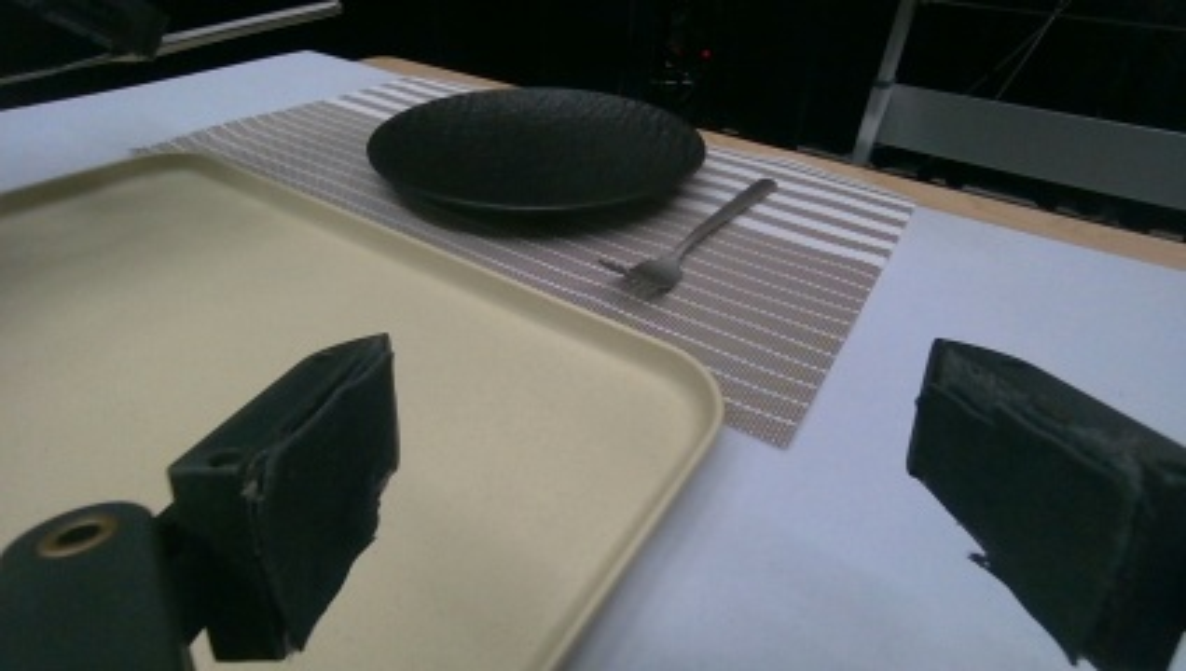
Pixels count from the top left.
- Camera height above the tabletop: 6.3 inches
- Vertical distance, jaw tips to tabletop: 3.4 inches
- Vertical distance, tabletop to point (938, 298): 0.0 inches
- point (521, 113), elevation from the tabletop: 0.6 inches
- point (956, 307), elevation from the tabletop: 0.0 inches
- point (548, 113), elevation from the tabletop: 0.6 inches
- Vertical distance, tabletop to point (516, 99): 0.8 inches
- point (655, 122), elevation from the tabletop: 0.8 inches
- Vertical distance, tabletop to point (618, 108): 0.8 inches
